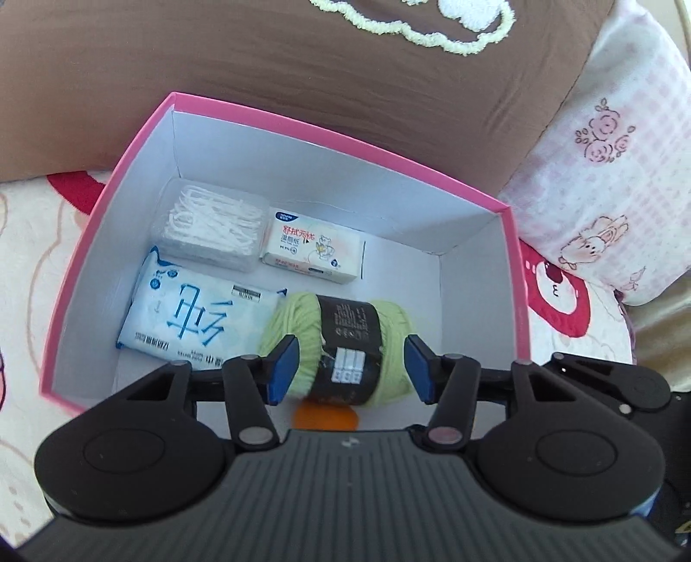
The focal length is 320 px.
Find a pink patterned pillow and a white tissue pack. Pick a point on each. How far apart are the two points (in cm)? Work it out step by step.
Pink patterned pillow: pixel (604, 164), depth ~ 28.2 cm
White tissue pack: pixel (313, 250), depth ~ 26.5 cm
Difference across the image ~ 35.3 cm
Depth difference = 28.2 - 26.5 = 1.7 cm
Total distance = sqrt(difference across the image**2 + depth difference**2) = sqrt(35.3**2 + 1.7**2) = 35.3 cm
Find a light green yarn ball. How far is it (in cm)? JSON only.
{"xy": [341, 341], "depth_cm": 18.8}
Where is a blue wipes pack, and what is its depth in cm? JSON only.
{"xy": [194, 319], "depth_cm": 21.0}
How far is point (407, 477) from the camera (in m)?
0.049
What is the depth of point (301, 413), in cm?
20.9
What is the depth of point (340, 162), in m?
0.229
